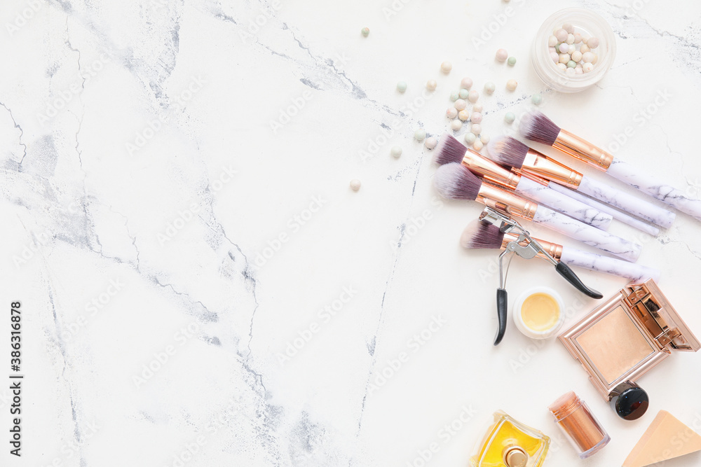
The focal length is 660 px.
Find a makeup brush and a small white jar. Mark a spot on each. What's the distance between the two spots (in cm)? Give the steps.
Makeup brush: pixel (527, 210), depth ≈ 48.9 cm
Small white jar: pixel (539, 312), depth ≈ 49.6 cm
Difference in the image plane ≈ 7.7 cm
Depth difference = 49.6 - 48.9 = 0.7 cm
Total distance = √(difference in the image plane² + depth difference²) = √(7.7² + 0.7²) = 7.7 cm
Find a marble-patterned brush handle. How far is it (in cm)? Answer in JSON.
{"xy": [587, 234], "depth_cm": 48.9}
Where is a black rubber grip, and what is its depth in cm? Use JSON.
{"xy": [501, 314], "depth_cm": 48.5}
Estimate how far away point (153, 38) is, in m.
0.51
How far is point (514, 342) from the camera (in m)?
0.51
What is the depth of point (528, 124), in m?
0.49
